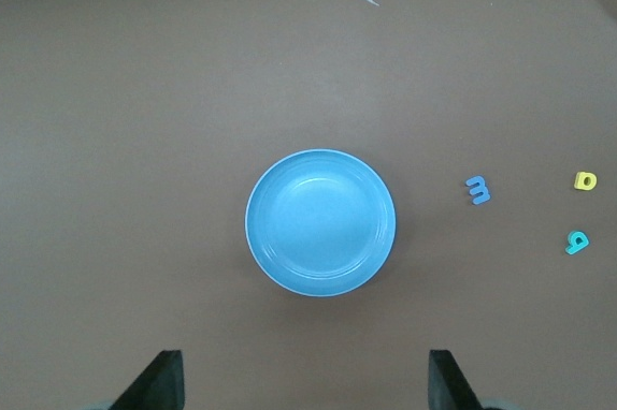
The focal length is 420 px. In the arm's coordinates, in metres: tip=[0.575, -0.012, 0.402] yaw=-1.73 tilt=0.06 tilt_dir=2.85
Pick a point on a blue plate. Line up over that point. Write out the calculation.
Blue plate: at (321, 223)
Where the gripper would land: (328, 205)
Gap right in the image ≈ -0.009 m
Gap up in the image ≈ -0.026 m
Image right, in the arm's axes = (cos(yaw), sin(yaw)) = (cos(-1.73), sin(-1.73)) = (-0.159, -0.987)
Image up, in the arm's axes = (-sin(yaw), cos(yaw)) = (0.987, -0.159)
Move = gap right × image right + gap up × image up = -0.009 × (-0.159, -0.987) + (-0.026) × (0.987, -0.159) = (-0.024, 0.013) m
Target = tip + move = (0.575, -0.012) + (-0.024, 0.013) = (0.551, 0.001) m
Distance to move = √((-0.024)² + 0.013²) = 0.027 m
Lined up already (within 0.02 m)? 0.027 ≥ 0.02, so no
